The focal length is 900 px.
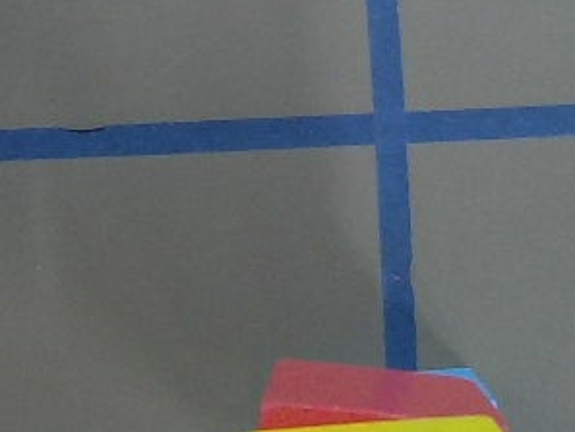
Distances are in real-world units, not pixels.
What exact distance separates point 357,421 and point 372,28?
130 mm

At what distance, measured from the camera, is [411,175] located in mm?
280

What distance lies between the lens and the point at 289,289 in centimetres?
28.3

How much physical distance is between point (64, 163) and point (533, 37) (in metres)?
0.15

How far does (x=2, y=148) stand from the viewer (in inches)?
11.26

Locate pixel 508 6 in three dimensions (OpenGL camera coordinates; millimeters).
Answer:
(70, 66, -277)

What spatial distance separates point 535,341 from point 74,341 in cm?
14.3

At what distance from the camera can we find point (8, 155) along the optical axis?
28.6 cm

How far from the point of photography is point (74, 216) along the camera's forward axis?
28.6 cm

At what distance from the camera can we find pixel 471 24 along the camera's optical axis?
27.8 cm

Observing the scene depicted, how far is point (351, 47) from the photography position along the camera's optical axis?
0.28 metres

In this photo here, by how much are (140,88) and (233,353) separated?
8.8cm

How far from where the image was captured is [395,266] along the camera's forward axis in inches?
11.06

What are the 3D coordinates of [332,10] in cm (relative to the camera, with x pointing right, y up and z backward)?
(1.4, 6.5, -28.0)

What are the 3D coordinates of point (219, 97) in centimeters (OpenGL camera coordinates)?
(-2.1, 3.7, -28.3)

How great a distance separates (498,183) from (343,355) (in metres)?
0.07

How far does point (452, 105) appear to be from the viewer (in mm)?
279

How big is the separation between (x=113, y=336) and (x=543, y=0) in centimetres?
17.1
